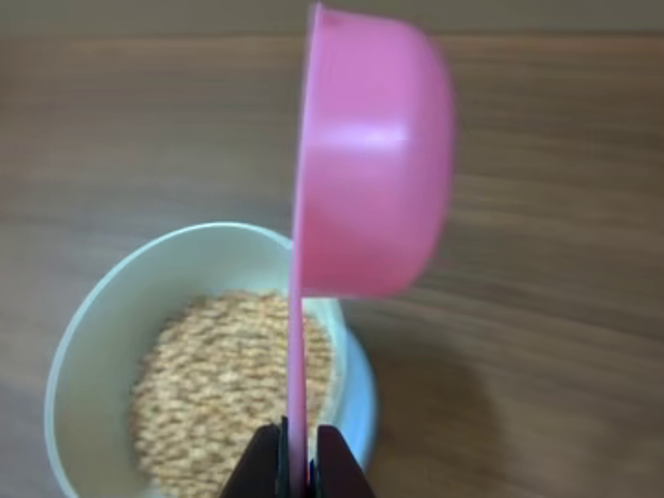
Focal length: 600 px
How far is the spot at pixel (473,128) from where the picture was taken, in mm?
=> 448 mm
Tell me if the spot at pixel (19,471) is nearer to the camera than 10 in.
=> No
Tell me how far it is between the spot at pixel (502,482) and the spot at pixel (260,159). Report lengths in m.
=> 0.304 m
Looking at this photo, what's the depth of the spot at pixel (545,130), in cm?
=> 42.9 cm
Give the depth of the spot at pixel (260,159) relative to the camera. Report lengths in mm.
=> 500 mm
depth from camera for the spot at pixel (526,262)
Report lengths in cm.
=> 38.5 cm
